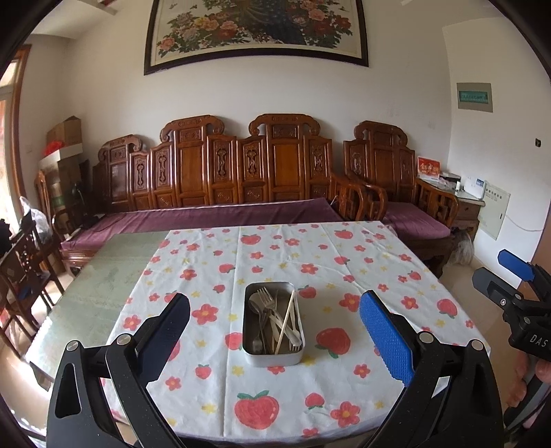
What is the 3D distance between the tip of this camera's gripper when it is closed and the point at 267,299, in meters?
0.39

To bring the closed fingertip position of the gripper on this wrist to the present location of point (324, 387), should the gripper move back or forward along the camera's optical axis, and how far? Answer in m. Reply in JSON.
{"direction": "forward", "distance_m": 0.193}

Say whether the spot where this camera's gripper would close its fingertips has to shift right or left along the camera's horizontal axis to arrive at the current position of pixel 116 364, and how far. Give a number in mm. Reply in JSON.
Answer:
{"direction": "left", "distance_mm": 57}

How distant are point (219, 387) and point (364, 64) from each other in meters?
2.04

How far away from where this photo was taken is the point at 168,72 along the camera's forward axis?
1.14 m

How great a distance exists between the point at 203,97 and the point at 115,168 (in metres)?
0.96

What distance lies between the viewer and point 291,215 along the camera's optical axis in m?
1.29

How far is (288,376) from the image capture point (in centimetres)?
35.2

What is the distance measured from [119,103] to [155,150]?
63.8cm

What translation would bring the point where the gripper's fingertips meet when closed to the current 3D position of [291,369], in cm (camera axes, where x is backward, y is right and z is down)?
(-23.4, 3.3, 23.8)

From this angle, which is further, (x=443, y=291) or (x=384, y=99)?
(x=384, y=99)

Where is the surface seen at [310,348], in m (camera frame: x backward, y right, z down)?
(-0.408, 0.077, 0.247)

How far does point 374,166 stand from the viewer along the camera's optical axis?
1.51m

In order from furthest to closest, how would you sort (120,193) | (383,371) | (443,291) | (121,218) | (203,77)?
(120,193), (121,218), (203,77), (443,291), (383,371)

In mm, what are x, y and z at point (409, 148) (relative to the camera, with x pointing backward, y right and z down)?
(-1503, 1199, -774)

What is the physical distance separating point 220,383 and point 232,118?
1.57 meters

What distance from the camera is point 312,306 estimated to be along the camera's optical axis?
522mm

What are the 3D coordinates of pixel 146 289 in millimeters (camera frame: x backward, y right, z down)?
(-557, -401, 172)

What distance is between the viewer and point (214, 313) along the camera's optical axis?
1.638ft

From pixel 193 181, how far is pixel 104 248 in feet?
2.84

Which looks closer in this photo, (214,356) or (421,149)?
(214,356)

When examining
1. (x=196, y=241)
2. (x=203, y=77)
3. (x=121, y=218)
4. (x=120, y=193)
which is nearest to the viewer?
(x=196, y=241)

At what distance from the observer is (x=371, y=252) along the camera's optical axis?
73.3cm

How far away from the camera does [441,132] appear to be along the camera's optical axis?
142.8 centimetres

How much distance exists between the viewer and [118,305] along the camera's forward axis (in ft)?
1.60

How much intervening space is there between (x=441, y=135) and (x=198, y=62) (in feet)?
7.47

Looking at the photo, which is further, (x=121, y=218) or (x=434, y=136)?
(x=434, y=136)
